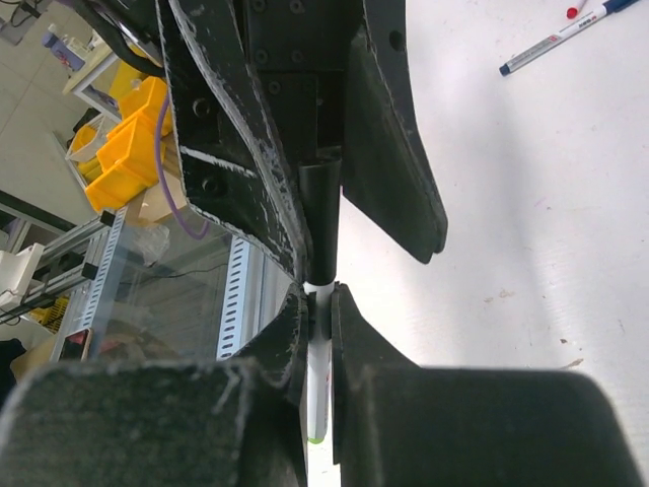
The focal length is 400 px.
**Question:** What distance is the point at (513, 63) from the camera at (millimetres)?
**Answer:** 400 mm, roughly.

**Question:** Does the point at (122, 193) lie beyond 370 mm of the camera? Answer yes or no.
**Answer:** Yes

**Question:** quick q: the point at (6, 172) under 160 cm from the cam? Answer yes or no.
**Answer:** No

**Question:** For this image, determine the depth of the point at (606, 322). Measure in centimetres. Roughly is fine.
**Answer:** Somewhere near 27 cm.

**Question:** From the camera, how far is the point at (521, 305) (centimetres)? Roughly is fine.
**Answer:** Close to 30 cm.

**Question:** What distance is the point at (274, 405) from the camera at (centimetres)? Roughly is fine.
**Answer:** Somewhere near 4 cm.

